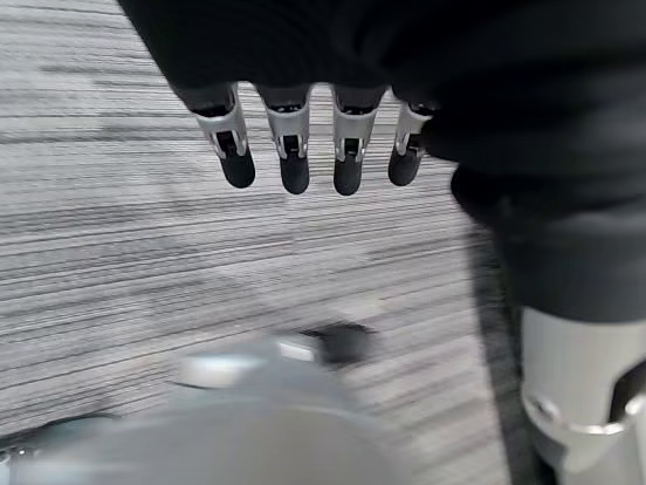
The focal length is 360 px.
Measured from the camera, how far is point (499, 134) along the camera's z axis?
0.207ft

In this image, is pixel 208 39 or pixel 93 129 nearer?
pixel 208 39

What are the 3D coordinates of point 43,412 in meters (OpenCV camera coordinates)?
(-0.429, 0.264, 0.572)

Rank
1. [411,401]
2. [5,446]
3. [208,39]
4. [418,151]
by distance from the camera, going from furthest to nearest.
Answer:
[411,401] > [5,446] > [418,151] > [208,39]

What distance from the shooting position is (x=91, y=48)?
0.676 meters

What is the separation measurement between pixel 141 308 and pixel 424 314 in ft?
1.829

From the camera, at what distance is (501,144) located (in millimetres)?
64

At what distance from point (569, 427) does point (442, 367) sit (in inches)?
29.46

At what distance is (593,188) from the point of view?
0.196 ft

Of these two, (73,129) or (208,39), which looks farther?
(73,129)

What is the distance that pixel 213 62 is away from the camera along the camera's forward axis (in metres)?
0.083

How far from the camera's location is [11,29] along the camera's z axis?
64.6cm

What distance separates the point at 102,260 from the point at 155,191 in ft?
0.468

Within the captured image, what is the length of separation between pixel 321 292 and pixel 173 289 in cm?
26.5

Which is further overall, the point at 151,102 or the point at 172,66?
the point at 151,102

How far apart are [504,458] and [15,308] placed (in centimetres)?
102.7

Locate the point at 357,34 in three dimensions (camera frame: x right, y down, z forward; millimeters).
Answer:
(6, -36, 66)

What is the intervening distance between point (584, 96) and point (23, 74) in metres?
0.822

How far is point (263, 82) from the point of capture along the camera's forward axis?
8.9 centimetres

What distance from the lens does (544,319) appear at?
87 mm

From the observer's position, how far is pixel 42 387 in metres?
0.577

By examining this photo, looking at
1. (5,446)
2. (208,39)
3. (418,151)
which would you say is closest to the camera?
(208,39)

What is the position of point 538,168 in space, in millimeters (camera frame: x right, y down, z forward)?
(37, -13, 62)
